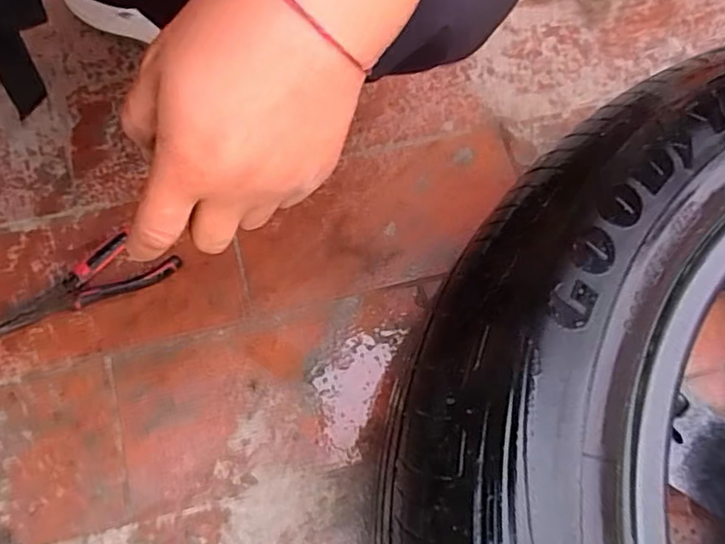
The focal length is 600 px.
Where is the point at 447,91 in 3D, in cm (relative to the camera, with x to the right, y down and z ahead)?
(9.5, -20.2, 67.9)

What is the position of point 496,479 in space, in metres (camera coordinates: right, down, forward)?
(0.065, 0.101, 0.296)

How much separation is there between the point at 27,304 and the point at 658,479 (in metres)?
0.529

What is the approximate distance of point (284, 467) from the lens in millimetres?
527

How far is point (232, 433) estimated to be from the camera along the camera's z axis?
0.531m

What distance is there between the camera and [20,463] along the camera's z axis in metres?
0.508

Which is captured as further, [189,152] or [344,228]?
[344,228]

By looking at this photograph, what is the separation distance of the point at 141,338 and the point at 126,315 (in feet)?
0.092

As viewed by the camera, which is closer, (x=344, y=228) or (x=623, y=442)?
(x=623, y=442)

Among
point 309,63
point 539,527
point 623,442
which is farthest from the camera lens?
point 623,442

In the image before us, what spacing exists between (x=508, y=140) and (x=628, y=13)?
248 millimetres

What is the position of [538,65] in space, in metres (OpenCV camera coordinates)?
(0.201, -0.237, 0.703)

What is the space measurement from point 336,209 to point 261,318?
138 mm

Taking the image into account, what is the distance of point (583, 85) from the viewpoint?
69.4 centimetres

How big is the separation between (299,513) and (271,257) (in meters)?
0.239

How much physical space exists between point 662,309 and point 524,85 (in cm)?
41.8

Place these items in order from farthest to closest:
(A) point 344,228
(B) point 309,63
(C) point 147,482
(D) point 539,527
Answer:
1. (A) point 344,228
2. (C) point 147,482
3. (D) point 539,527
4. (B) point 309,63

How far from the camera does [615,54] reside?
715 millimetres

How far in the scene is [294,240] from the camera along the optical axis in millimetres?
601

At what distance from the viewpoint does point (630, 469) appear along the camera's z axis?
0.314 metres

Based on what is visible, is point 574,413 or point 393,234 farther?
point 393,234

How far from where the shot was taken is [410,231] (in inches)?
24.14

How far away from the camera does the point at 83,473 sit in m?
0.511
